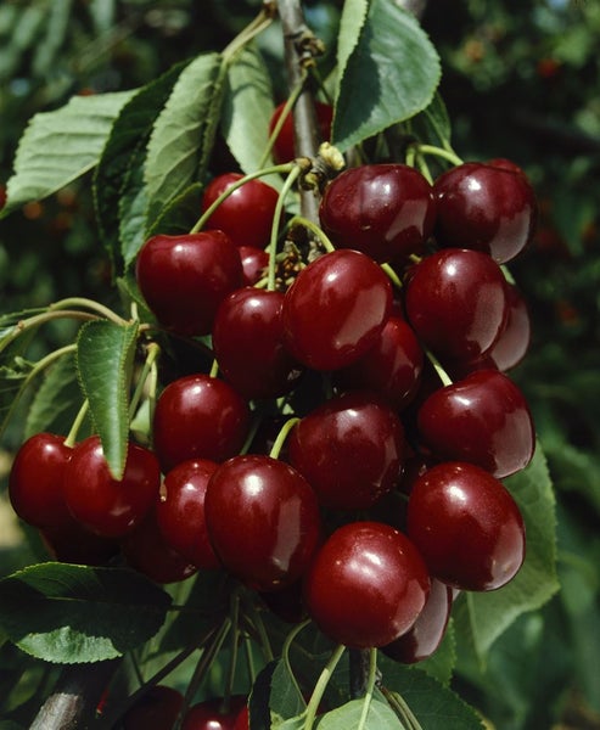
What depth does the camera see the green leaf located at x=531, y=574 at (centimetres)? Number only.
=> 32.9
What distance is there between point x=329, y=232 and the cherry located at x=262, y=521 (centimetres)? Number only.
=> 6.3
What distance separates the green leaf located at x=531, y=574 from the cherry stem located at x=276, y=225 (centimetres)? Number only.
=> 11.3
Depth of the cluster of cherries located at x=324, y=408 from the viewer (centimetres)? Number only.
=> 25.3
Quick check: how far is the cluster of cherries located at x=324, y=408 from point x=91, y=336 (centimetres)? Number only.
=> 4.7
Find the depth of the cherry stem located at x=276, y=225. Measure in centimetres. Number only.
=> 27.3
